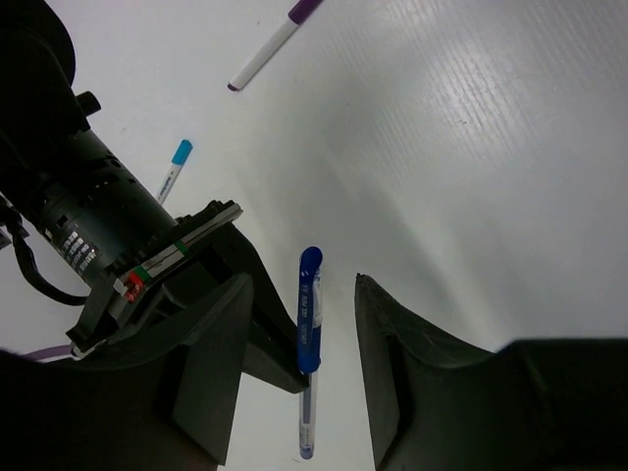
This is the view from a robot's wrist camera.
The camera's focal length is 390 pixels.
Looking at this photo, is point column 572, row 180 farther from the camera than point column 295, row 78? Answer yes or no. no
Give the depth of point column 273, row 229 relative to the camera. The camera is 0.402 meters from point column 273, row 229.
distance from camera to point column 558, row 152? Point column 558, row 152 sits about 0.257 meters away.
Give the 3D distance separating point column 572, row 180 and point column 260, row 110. Around 0.269 meters, point to point.
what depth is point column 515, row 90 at The camera is 0.261 meters from point column 515, row 90.
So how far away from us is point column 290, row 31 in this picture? 0.335 meters or so.
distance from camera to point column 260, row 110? It's 0.373 meters away.
